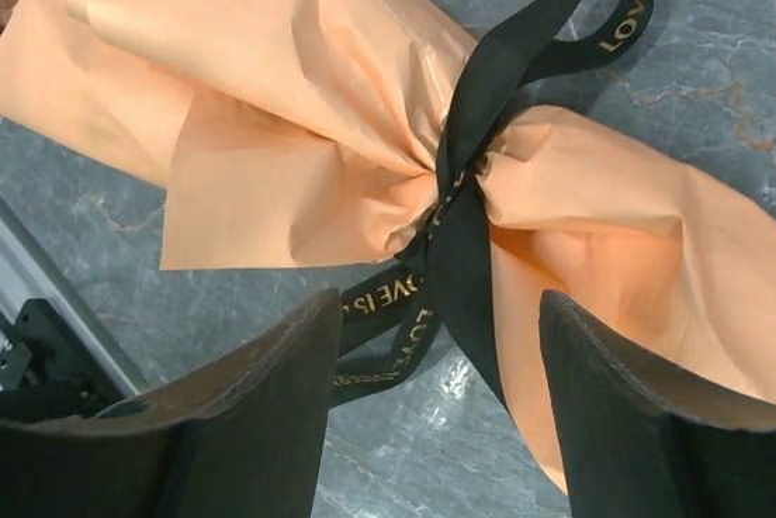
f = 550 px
How far to go forward till I'm level with the orange-tan paper located at [239, 59] in inches? About 4.4 in along the axis.
Is the orange-tan paper located at [239, 59] further left than the gripper is? Return a boolean. true
What's the fingertip-to-target distance if the target is the black ribbon located at [439, 285] in inches? It measures 2.2 in.
